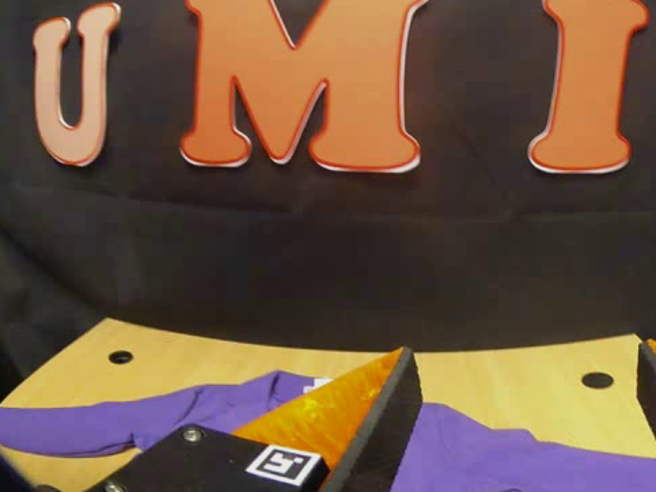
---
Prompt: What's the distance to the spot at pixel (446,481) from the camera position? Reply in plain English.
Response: I'd estimate 43.6 cm.

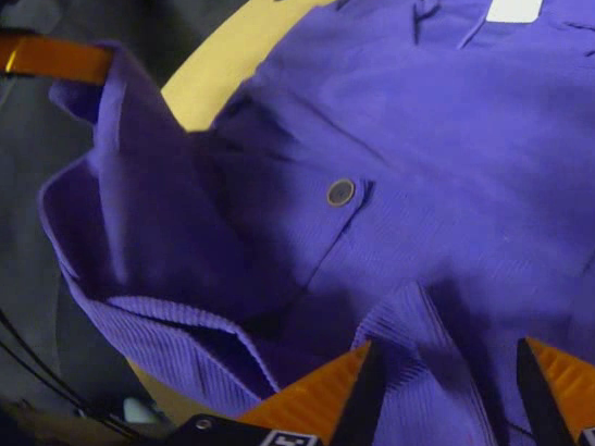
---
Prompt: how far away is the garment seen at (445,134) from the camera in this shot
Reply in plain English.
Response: Depth: 19.2 cm.

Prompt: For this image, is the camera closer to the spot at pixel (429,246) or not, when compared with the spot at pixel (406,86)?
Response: Yes.

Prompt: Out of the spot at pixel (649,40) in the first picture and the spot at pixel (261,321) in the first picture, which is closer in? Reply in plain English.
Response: It looks like the spot at pixel (649,40) in the first picture is nearer.

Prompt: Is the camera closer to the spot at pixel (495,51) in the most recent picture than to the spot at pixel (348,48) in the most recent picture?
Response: Yes.

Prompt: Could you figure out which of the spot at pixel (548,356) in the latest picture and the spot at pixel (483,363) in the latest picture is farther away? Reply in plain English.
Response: The spot at pixel (483,363) in the latest picture, I'd say.

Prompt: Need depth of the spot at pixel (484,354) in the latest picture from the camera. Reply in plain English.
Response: 14.9 cm or so.

